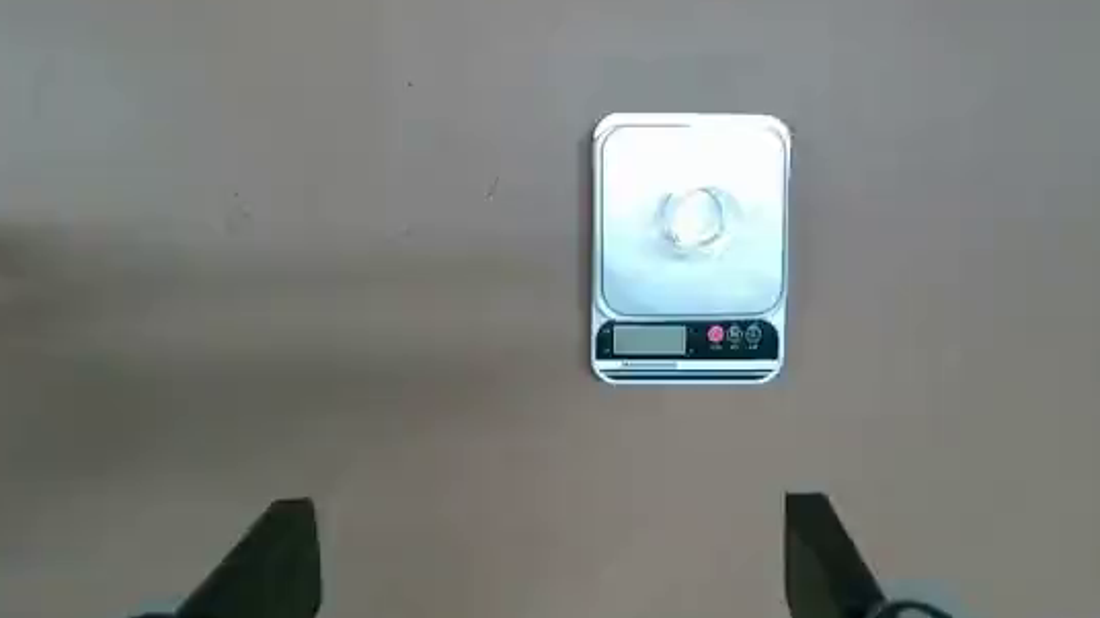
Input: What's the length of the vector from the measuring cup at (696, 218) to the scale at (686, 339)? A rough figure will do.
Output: distance from the measuring cup to the scale is roughly 9cm
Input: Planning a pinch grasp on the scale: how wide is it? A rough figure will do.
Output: The estimated width of the scale is 14cm.
